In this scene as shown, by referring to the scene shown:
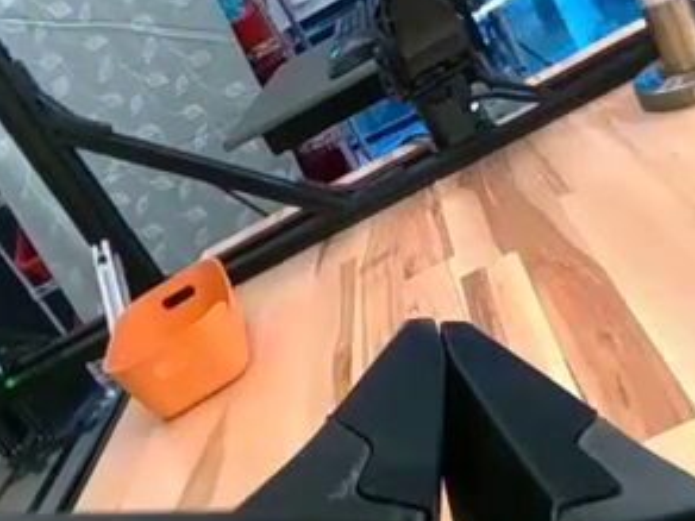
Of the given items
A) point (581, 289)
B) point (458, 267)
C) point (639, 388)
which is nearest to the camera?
point (639, 388)

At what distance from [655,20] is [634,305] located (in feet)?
1.004

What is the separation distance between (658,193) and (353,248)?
0.296 metres

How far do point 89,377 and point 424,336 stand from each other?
2.755 ft

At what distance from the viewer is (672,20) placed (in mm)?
606

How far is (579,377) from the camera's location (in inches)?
15.69

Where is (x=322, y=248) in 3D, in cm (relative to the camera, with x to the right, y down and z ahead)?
(-2.4, -1.3, 77.6)

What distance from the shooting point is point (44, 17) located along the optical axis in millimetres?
2227

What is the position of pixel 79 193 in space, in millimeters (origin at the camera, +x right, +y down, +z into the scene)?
(-263, -66, 768)

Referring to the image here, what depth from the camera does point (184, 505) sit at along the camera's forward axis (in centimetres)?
49.7

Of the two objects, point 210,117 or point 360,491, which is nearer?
point 360,491

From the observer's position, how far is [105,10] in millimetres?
2228

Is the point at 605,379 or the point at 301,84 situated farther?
the point at 301,84

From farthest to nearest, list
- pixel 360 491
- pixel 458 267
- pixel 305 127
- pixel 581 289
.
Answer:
pixel 305 127 > pixel 458 267 > pixel 581 289 > pixel 360 491

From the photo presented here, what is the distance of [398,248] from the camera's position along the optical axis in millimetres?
670

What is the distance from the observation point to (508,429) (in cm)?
7.3

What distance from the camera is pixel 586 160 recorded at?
62.1cm

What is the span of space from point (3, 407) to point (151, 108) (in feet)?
5.238

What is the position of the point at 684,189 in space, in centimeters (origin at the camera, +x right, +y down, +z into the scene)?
(22.3, -4.7, 50.2)

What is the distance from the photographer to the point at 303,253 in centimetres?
80.0

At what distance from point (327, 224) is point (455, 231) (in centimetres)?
19.6

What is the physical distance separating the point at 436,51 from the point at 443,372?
2.073ft

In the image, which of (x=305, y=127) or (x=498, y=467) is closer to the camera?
(x=498, y=467)
